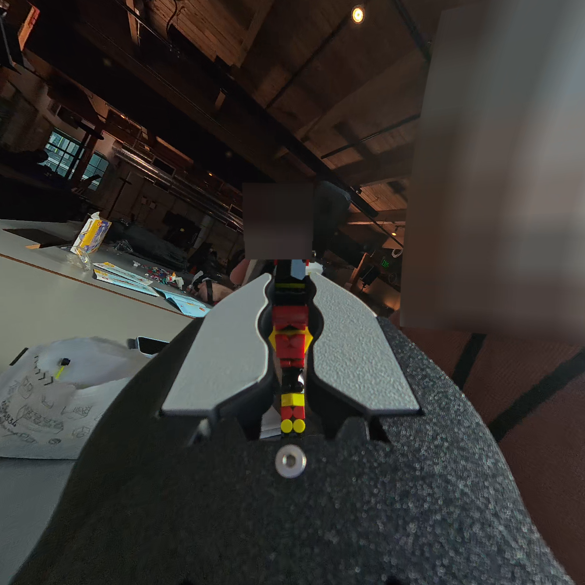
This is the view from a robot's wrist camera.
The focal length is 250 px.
**Is the separation between point (250, 79) and the camera under 21 feet? Yes or no?**
Yes.

**Is the separation between point (22, 13) and the camera under 5 feet? Yes or no?**
No.

**Is the separation between point (383, 538) and the camera under 0.3 feet? Yes or no?**
Yes.

**Is the separation between point (274, 128) and the camera under 9 feet? Yes or no?**
No.

